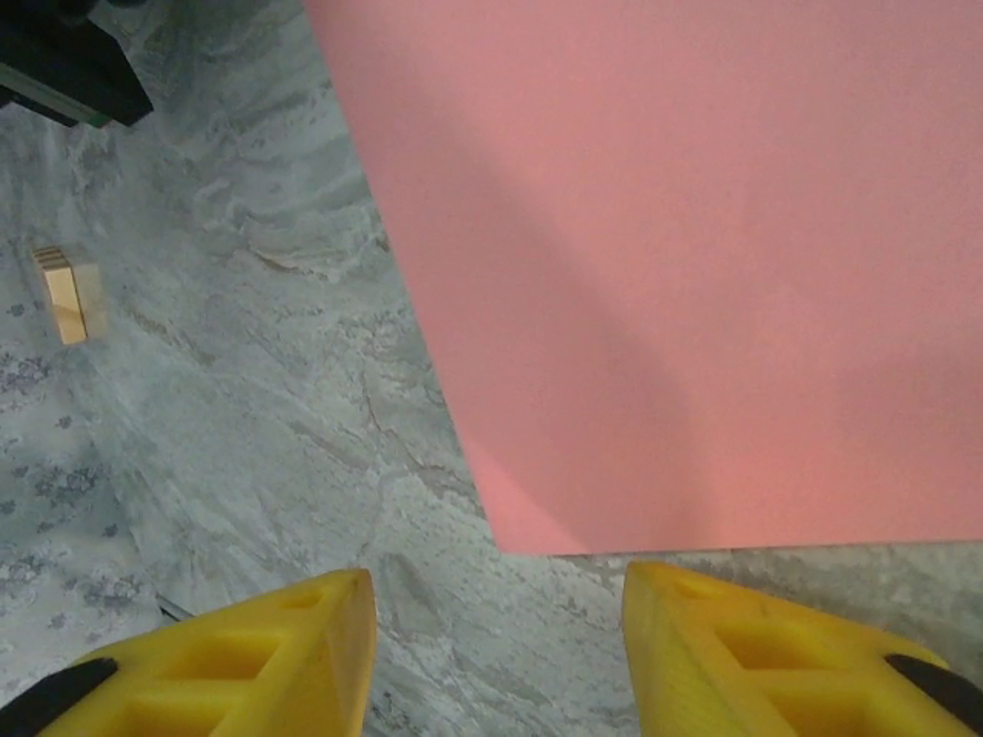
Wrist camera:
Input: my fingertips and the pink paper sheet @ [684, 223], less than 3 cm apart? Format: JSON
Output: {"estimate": false}
